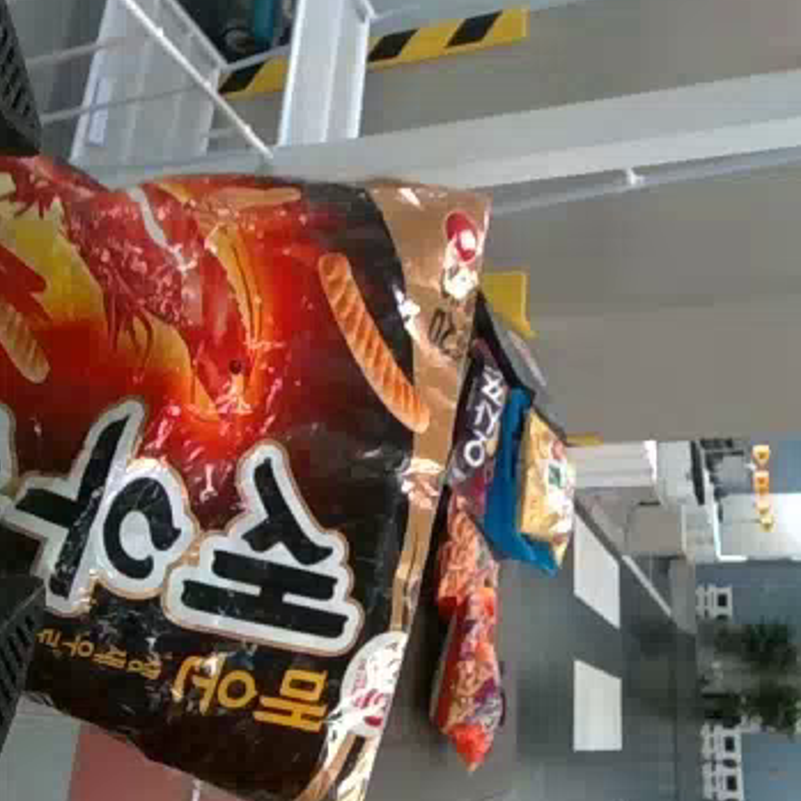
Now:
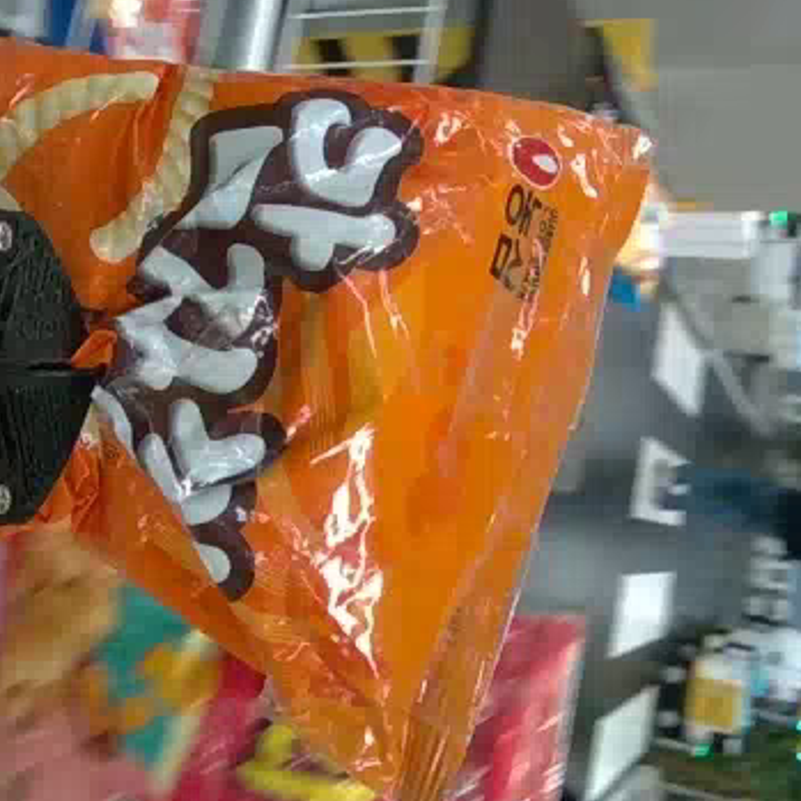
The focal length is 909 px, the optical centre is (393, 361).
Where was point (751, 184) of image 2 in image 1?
[644, 413]
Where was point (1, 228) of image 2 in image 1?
moved
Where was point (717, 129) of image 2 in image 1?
[603, 366]
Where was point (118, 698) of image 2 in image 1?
out of view
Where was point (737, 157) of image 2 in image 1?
[627, 389]
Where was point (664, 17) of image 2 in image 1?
[535, 265]
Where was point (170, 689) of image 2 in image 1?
out of view
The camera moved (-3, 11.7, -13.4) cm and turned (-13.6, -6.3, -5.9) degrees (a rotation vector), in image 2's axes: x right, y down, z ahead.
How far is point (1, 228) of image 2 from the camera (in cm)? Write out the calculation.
Same point in image 1: it moved, so can't triangulate
Estimated depth ≈ 14.5 cm
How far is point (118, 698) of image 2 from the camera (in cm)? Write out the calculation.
Same point in image 1: out of view, so can't triangulate
Estimated depth ≈ 30.0 cm
